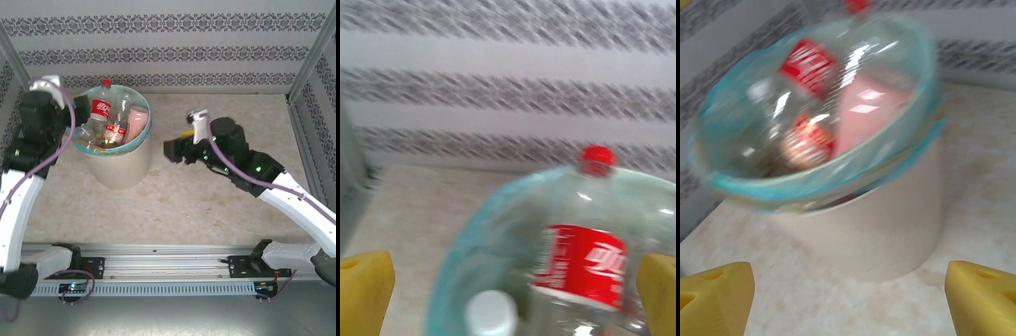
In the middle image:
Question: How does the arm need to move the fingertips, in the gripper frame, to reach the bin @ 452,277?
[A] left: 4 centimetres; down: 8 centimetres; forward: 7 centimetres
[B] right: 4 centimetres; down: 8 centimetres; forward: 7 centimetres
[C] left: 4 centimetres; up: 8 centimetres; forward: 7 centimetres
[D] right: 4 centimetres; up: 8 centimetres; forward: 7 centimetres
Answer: A

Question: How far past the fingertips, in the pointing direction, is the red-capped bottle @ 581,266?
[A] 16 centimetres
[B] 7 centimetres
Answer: B

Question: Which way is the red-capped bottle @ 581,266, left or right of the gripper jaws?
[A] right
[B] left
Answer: A

